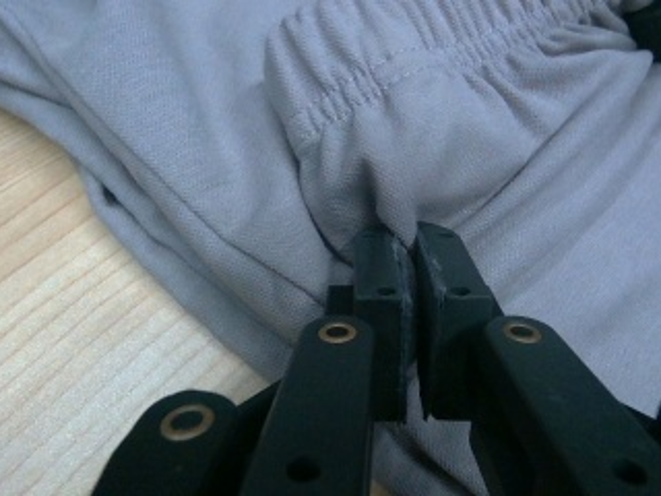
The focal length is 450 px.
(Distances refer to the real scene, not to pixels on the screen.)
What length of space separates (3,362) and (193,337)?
0.153 feet

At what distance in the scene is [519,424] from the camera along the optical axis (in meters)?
0.056

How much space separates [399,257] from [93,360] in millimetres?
78

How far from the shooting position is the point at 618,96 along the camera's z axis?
125 mm

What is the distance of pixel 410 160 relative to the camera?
0.095 metres

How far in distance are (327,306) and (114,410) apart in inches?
2.28

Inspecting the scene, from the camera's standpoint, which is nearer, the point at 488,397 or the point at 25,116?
the point at 488,397

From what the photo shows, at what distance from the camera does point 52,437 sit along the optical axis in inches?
4.06

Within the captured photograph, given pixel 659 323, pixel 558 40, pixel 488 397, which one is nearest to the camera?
pixel 488 397

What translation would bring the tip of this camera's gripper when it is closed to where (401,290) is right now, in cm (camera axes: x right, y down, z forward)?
(-0.5, 0.0, -3.4)

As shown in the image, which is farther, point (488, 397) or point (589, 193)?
point (589, 193)

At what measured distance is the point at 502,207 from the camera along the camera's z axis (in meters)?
0.106

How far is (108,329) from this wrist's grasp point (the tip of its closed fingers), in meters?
0.074

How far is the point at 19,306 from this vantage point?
118mm

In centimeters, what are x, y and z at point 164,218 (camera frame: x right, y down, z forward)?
(-3.7, -0.7, 10.4)

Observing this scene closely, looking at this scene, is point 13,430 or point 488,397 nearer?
point 488,397

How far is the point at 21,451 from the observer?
102 mm

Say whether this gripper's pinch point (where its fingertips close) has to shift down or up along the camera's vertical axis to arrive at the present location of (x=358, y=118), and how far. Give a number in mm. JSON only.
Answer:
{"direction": "up", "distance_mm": 35}

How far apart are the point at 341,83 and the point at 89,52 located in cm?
6.4

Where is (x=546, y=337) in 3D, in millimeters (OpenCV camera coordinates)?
(33, 14, 66)

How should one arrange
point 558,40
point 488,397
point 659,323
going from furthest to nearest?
point 558,40, point 659,323, point 488,397

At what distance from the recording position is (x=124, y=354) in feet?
0.367

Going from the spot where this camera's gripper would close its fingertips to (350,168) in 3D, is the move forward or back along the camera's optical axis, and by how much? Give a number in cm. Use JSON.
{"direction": "back", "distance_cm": 1.8}

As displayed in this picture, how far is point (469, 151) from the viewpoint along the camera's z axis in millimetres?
99

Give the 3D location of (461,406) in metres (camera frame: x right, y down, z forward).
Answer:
(0.023, 0.028, 0.077)

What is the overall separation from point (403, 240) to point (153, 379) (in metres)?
0.067
